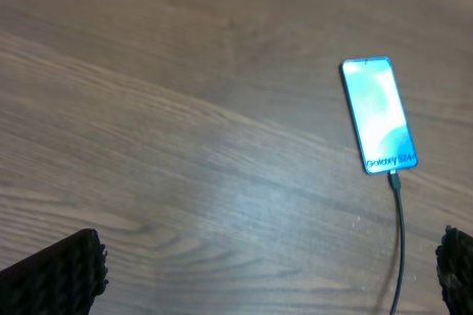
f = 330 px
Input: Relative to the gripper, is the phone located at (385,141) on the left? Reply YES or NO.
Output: NO
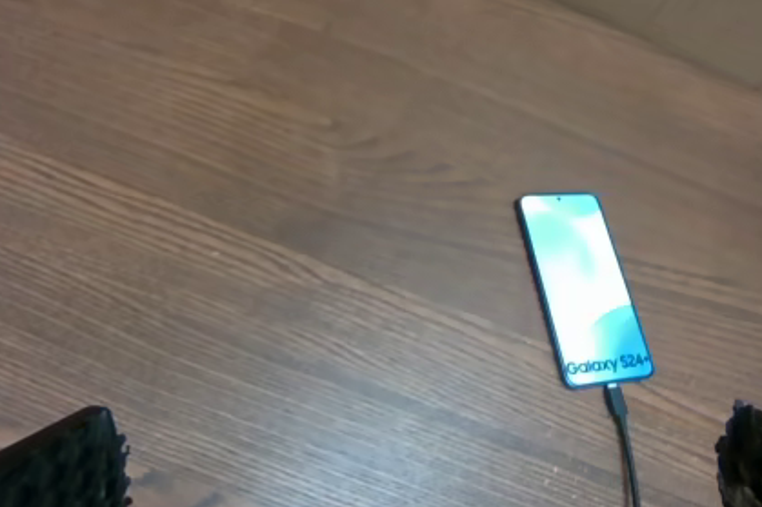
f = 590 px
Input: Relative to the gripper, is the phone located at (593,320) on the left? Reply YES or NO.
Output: NO
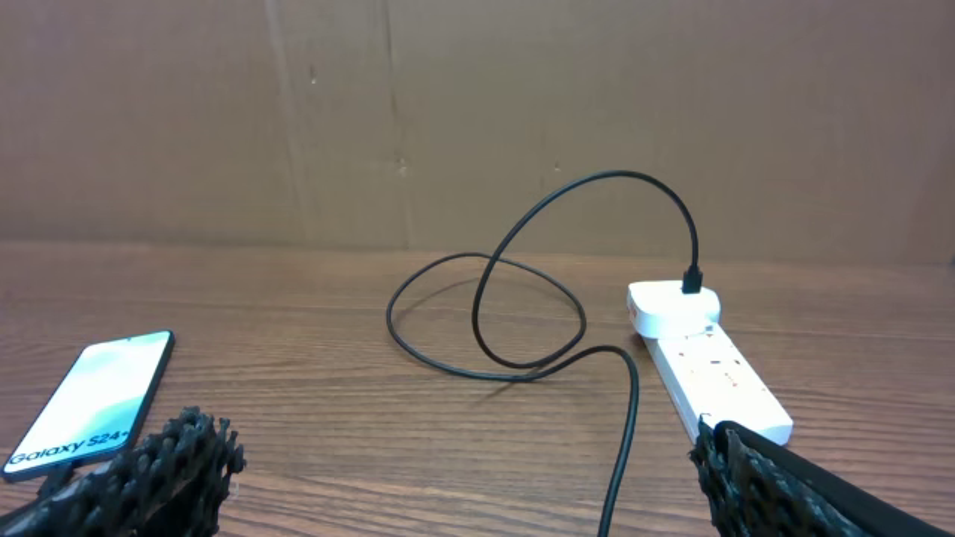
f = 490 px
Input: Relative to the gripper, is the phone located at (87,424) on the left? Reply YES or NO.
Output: YES
